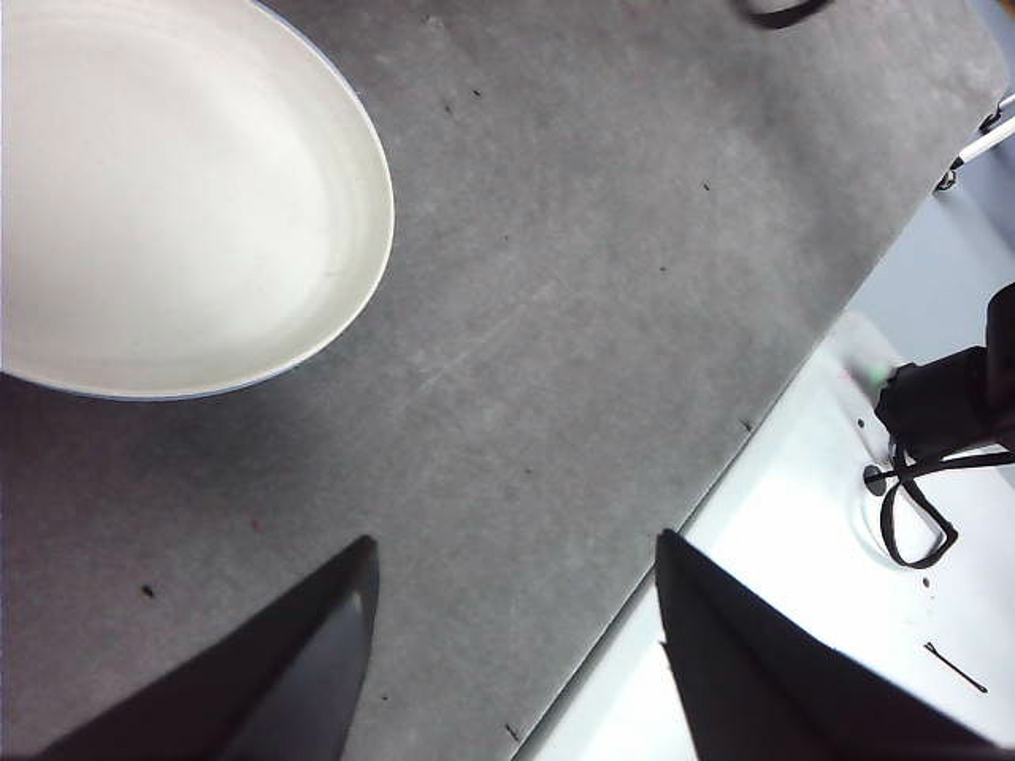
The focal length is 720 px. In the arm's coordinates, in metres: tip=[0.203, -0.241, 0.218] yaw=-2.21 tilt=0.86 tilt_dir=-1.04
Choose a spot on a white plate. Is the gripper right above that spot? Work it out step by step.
White plate: at (157, 191)
Spot straight below the gripper: (320, 640)
Gap right in the image ≈ -0.089 m
Gap up in the image ≈ 0.175 m
Image right, in the arm's axes = (cos(yaw), sin(yaw)) = (cos(-2.21), sin(-2.21)) = (-0.597, -0.803)
Image up, in the arm's axes = (-sin(yaw), cos(yaw)) = (0.803, -0.597)
Move = gap right · image right + gap up · image up = -0.089 · (-0.597, -0.803) + 0.175 · (0.803, -0.597) = (0.194, -0.033) m
Goal = tip + move = (0.203, -0.241) + (0.194, -0.033) = (0.397, -0.274) m
Length of the move = √(0.194² + (-0.033)²) = 0.197 m
Lined up (within 0.02 m)? 0.197 ≥ 0.02, so no
